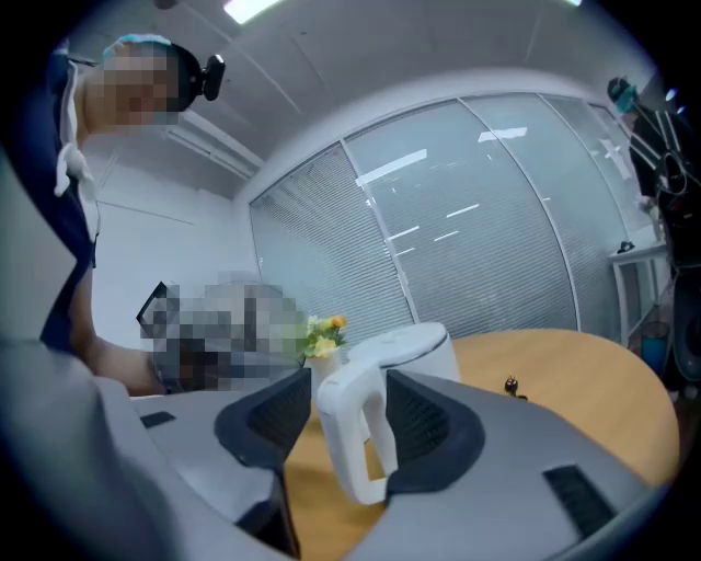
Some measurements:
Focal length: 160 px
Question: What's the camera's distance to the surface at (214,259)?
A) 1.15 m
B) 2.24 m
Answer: A) 1.15 m

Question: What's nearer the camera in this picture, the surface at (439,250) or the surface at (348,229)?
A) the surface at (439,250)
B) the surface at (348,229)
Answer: A) the surface at (439,250)

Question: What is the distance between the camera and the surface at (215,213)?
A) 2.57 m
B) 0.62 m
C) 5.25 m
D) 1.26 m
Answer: D) 1.26 m

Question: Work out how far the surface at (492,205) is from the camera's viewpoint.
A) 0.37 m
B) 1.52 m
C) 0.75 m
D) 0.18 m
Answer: C) 0.75 m

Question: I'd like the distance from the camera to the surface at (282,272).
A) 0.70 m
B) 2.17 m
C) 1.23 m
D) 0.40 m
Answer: C) 1.23 m

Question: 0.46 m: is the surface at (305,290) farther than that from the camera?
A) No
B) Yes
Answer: B) Yes

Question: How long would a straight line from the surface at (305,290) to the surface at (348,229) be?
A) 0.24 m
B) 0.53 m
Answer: B) 0.53 m

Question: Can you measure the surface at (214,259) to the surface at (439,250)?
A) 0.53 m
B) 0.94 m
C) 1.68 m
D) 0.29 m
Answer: C) 1.68 m

